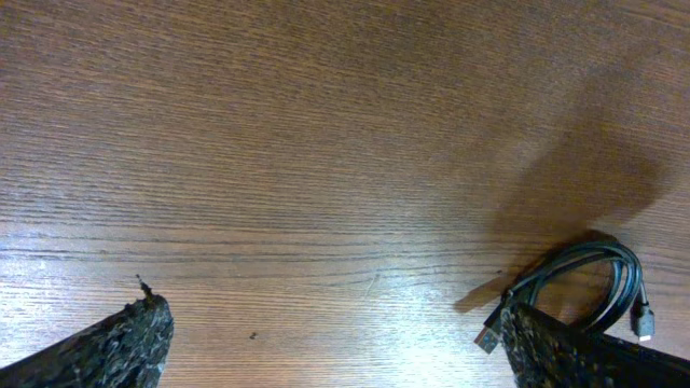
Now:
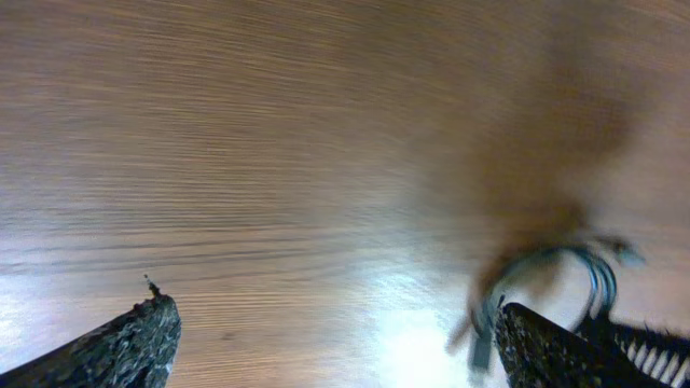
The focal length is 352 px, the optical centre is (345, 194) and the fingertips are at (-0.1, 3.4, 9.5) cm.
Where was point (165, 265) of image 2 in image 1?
[199, 261]
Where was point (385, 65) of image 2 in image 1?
[427, 76]
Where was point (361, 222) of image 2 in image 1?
[393, 231]
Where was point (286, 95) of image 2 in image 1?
[329, 102]
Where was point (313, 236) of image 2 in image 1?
[344, 242]
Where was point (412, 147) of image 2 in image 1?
[448, 159]
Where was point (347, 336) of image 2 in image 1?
[369, 344]
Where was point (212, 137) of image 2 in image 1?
[255, 140]
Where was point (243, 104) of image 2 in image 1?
[287, 109]
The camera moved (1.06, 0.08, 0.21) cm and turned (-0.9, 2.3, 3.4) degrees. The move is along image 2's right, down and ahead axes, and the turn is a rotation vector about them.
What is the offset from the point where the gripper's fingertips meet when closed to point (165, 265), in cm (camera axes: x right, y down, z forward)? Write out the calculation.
In image 1: (199, 261)
Lens distortion: small
Corrected for the turn = (199, 261) rotated by (0.9, -2.3, -3.4) degrees = (187, 265)
Disparity in x = 187 - 165 = 22 px
Pixels from centre = 187 - 345 = -158 px
Depth = (focal length * move right - pixels from centre * move ahead) / disparity = (352 * 1.06 - (-158) * 0.21) / 22 = (373.12 - (-33.18)) / 22 = 406.3 / 22 = 18.5 cm
Right of the camera ~ -9.6 cm
Down from the camera ~ 3.8 cm
Offset = (right, down, depth) - fingertips = (-9.6, 3.8, 18.5) - (-0.1, 3.4, 9.5) = (-9.5, 0.4, 9.0) cm
Between the fingers? no
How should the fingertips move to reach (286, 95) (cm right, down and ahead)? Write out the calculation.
In image 1: (329, 102)
Lens distortion: small
Corrected for the turn = (329, 102) rotated by (0.9, -2.3, -3.4) degrees = (309, 97)
Disparity in x = 309 - 286 = 23 px
Pixels from centre = 309 - 345 = -36 px
Depth = (focal length * move right - pixels from centre * move ahead) / disparity = (352 * 1.06 - (-36) * 0.21) / 23 = (373.12 - (-7.56)) / 23 = 380.68 / 23 = 16.6 cm
Right of the camera = (x - centre x) * depth / focal length = (286 - 345) * 16.6 / 352 = -2.8 cm
Down from the camera = (y - centre y) * depth / focal length = (95 - 194) * 16.6 / 352 = -4.7 cm
Offset = (right, down, depth) - fingertips = (-2.8, -4.7, 16.6) - (-0.1, 3.4, 9.5) = (-2.7, -8.1, 7.1) cm
Between the fingers? no
